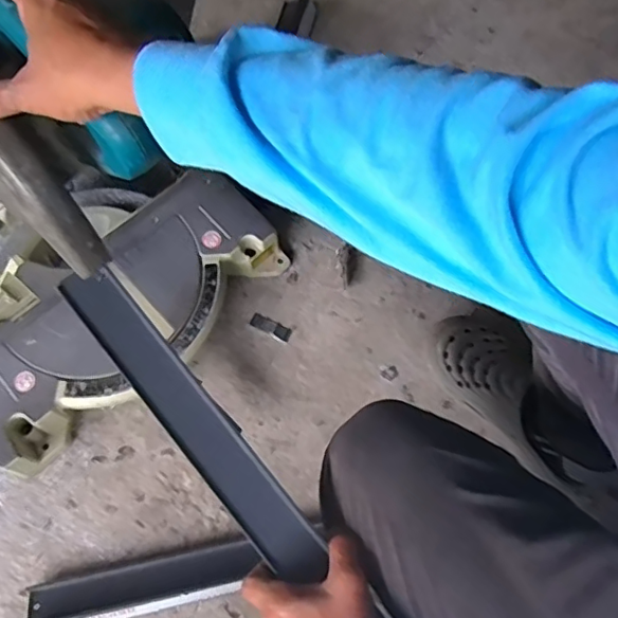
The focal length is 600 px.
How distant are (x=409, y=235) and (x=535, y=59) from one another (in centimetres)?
94.8

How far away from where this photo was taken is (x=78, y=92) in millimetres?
377

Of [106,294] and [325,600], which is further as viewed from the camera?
[106,294]

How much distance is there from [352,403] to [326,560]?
1.056 ft

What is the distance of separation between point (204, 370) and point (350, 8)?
742 mm

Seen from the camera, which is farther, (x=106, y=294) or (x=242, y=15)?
(x=242, y=15)

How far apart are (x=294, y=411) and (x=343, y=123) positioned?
1.943 feet

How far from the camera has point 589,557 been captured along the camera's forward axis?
0.433 metres

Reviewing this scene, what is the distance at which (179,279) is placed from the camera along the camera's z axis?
843mm

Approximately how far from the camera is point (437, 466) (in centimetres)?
51.0

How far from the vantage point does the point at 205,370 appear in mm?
844

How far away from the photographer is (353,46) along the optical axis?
1.112 metres

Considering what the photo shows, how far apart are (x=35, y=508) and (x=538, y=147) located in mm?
764

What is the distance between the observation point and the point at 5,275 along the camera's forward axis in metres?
0.697

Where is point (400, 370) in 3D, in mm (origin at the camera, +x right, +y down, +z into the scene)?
(129, 87, 846)

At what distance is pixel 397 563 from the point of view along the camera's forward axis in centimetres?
50.2

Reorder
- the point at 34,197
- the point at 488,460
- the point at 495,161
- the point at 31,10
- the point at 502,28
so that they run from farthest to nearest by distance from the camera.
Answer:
the point at 502,28 > the point at 488,460 > the point at 34,197 > the point at 31,10 > the point at 495,161

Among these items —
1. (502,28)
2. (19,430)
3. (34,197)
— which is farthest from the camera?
(502,28)

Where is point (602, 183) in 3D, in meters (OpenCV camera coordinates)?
(0.108, -0.046, 0.222)

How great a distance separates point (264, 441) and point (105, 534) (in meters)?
0.230

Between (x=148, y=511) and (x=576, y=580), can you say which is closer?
(x=576, y=580)

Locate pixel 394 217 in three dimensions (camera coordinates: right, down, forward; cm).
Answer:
(4.1, -4.4, 28.9)

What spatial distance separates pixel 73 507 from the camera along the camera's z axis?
77.2 centimetres
